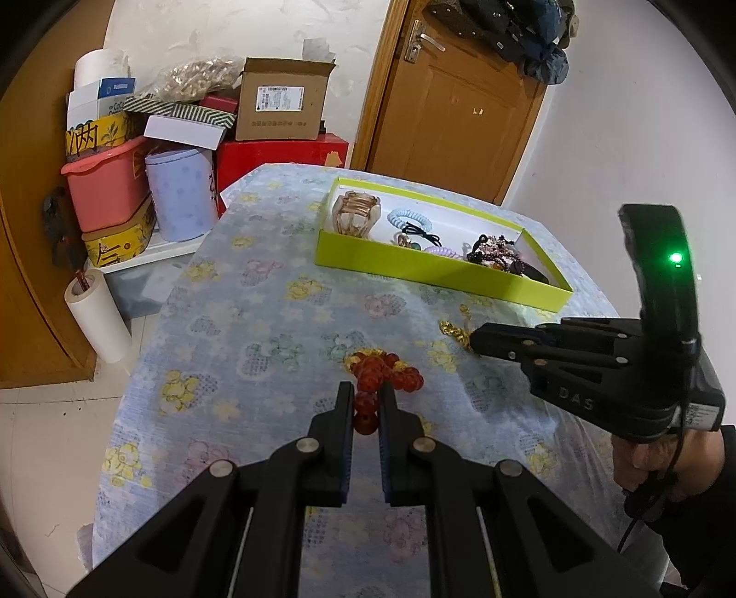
Guess how far the bench stand stacked boxes near <281, 102> is from the lens. (Unit: mm) Answer: 587 mm or so.
Point <461, 154> is how far from the camera, in mm? Answer: That's 1060 mm.
The wooden door near <459, 106> and the bench stand stacked boxes near <281, 102>: distance, in mm? Answer: Around 726 mm.
How distant is point <487, 430> from point <399, 139>, in mm? Answer: That's roughly 1063 mm.
Estimate the distance from the camera to the wooden door near <459, 106>. (Unit: mm) Answer: It's about 872 mm away.
please estimate depth for point <399, 139>
(Unit: mm) Answer: 917 mm or so.
